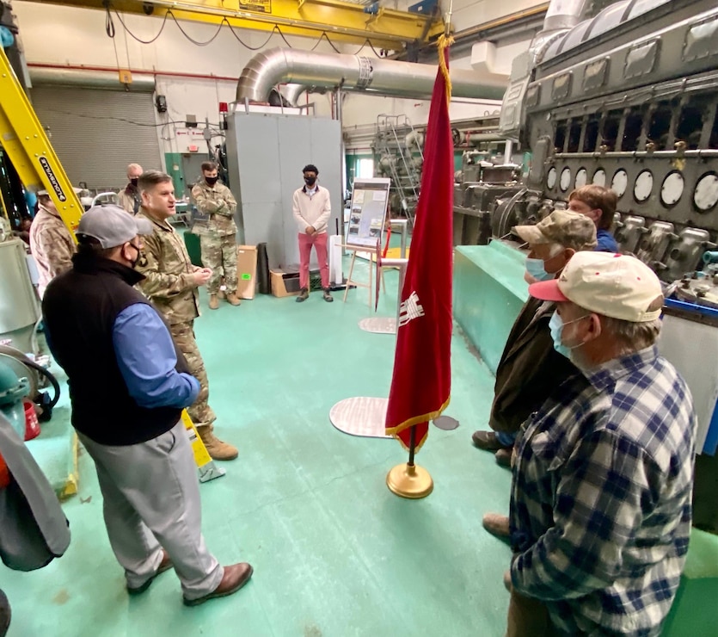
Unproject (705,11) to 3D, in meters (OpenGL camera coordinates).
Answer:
(2.15, 1.90, -2.51)

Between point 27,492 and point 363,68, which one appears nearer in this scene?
point 27,492

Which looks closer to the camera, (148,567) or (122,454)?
(122,454)

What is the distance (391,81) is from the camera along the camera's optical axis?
8.09m

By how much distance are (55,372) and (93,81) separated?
32.5 ft

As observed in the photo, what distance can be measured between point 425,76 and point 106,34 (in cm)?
846

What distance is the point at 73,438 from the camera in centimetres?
265

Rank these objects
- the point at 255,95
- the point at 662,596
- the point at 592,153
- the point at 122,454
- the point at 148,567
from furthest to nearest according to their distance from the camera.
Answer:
1. the point at 255,95
2. the point at 592,153
3. the point at 148,567
4. the point at 122,454
5. the point at 662,596

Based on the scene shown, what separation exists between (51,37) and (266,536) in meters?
13.2

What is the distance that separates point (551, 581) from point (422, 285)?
1.36 meters

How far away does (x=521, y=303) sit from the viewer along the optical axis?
3062 millimetres

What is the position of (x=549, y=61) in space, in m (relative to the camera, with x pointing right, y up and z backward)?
(2.11, 2.84, -4.46)

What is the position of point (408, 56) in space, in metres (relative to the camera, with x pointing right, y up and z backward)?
(1.20, 6.41, -9.88)

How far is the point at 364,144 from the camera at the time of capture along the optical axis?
13.9m

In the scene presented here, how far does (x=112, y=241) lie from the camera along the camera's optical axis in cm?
134

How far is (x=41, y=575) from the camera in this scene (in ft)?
6.23

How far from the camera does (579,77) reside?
371 cm

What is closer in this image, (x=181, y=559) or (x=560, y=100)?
(x=181, y=559)

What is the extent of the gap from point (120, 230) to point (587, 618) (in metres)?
1.75

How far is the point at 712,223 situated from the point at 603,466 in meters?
2.48

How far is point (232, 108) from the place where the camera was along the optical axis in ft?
19.2

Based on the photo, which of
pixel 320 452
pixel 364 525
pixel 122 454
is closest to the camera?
pixel 122 454

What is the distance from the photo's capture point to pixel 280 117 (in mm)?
5684
